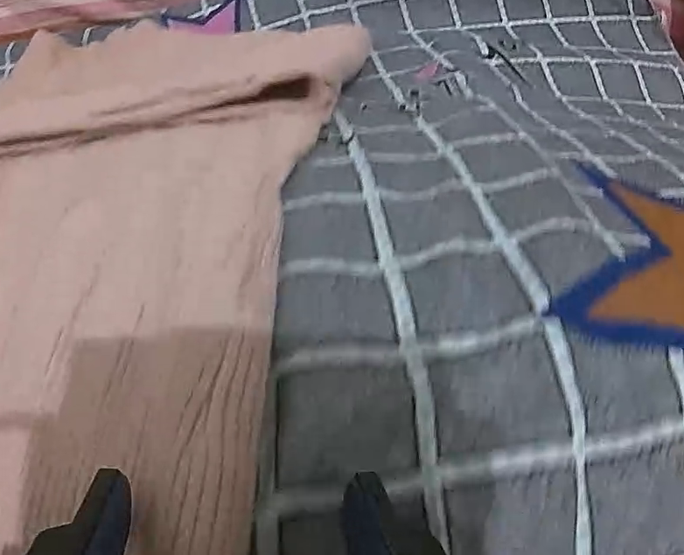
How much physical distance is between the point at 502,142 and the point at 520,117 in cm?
6.3

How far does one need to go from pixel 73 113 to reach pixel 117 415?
0.808ft

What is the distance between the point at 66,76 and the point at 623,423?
0.458 metres

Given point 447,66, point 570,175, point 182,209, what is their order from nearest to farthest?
point 182,209 < point 570,175 < point 447,66

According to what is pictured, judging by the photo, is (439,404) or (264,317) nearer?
(439,404)

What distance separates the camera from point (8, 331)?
0.152 m

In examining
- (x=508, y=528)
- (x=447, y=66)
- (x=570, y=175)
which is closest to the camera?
(x=508, y=528)

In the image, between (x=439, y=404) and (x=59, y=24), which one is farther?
(x=59, y=24)

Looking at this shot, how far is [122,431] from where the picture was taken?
0.418 feet

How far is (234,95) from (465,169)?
0.146 metres

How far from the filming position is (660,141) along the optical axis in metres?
0.289

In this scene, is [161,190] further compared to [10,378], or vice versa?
[161,190]

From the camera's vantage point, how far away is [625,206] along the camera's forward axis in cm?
20.9

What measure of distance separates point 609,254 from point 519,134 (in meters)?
0.103

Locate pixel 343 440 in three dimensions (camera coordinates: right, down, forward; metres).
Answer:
(0.001, 0.040, 0.129)

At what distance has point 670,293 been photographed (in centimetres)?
16.1

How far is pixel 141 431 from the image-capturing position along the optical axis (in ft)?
0.418

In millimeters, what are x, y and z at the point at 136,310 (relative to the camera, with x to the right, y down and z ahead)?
(-63, 10, 158)

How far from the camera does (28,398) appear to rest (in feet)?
0.439

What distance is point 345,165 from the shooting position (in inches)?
9.08

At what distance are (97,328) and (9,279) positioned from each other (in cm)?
5.2

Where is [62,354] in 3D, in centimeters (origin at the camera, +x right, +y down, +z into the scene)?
(-8.4, 2.2, 14.6)

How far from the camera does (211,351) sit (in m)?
0.145
